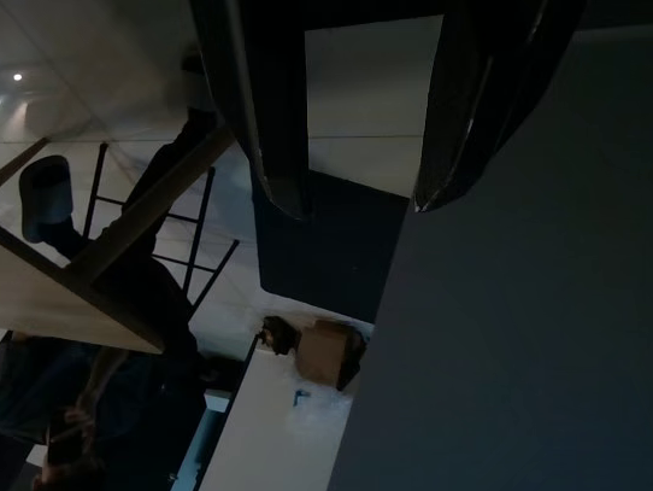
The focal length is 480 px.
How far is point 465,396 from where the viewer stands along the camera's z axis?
497mm

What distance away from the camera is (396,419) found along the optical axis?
499 millimetres

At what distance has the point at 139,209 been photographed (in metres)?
0.848

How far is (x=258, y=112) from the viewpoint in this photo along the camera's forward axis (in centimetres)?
7.2

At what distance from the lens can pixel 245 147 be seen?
81mm

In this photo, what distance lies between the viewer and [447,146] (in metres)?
0.086

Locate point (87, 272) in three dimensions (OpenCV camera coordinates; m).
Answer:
(-0.388, 0.043, 0.773)

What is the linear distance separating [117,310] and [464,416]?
0.528 meters

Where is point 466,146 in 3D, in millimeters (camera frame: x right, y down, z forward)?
(23, -16, 79)

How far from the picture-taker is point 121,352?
4.485 feet

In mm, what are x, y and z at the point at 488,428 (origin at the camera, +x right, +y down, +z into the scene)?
(161, 182, 470)

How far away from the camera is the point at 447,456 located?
46.2 cm

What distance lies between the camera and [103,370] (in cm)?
129.0
